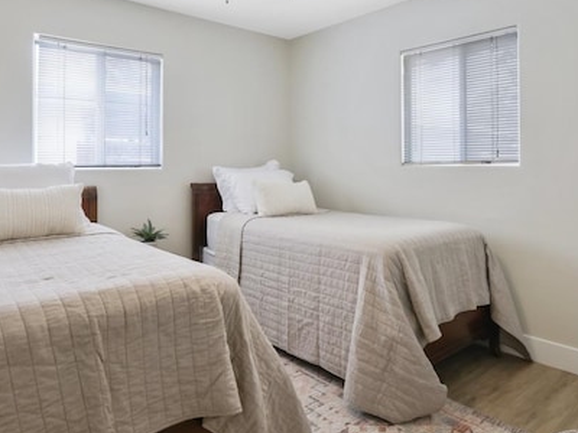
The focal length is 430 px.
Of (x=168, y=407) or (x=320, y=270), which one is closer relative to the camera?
(x=168, y=407)

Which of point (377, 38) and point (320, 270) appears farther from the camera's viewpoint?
point (377, 38)

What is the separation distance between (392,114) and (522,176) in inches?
43.1

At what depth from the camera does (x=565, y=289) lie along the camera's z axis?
2.52 meters

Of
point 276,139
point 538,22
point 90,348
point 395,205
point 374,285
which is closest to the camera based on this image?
point 90,348

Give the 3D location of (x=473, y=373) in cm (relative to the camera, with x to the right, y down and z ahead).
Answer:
(108, 91, 252)

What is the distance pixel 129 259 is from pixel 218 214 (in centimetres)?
172

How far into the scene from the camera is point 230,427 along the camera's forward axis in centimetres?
146

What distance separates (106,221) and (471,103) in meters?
2.71

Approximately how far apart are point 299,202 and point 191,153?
102cm

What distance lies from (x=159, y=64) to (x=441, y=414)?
3085 mm

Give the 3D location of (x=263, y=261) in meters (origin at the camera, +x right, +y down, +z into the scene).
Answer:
(-0.16, 0.29, 2.77)

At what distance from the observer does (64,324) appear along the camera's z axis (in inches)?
46.6

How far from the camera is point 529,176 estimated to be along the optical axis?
2612 millimetres

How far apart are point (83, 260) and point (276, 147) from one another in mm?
2644

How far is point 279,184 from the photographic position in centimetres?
329

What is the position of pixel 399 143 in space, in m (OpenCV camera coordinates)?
(0.85, -0.56, 3.31)

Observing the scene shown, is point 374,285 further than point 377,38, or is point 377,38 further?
point 377,38

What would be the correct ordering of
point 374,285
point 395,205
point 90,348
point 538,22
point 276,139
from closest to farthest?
point 90,348 < point 374,285 < point 538,22 < point 395,205 < point 276,139

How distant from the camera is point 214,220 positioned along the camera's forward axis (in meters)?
3.40

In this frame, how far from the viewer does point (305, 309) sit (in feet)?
8.07

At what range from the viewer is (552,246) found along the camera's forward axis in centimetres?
254

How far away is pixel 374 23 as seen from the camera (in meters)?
3.43
